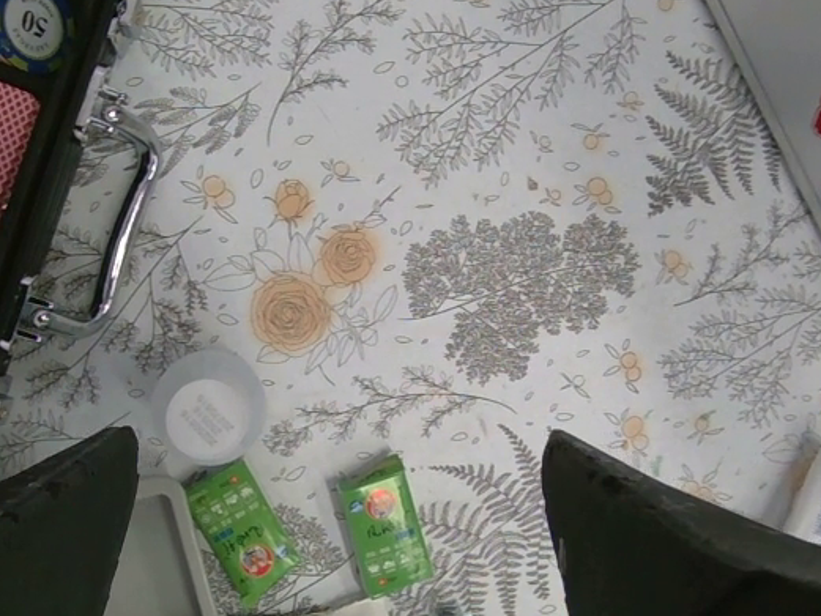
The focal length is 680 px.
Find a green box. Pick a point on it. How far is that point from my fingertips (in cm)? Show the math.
Where the fingertips would meet: at (333, 444), depth: about 14.9 cm
Green box: at (393, 560), depth: about 33.4 cm
Forward = object depth - fingertip depth = 33.4 - 14.9 = 18.5 cm
Right of the fingertips: about 2.7 cm
Down from the fingertips: about 8.1 cm
Distance = sqrt(forward^2 + right^2 + down^2) = sqrt(18.5^2 + 2.7^2 + 8.1^2) = 20.4 cm
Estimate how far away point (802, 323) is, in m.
0.388
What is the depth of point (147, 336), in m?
0.328
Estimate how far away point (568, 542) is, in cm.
13.1
